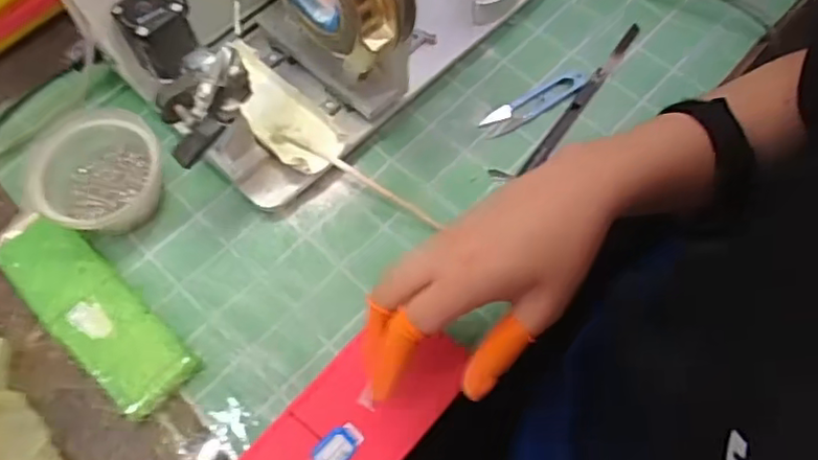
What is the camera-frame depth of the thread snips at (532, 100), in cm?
57.5
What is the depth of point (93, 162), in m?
0.492
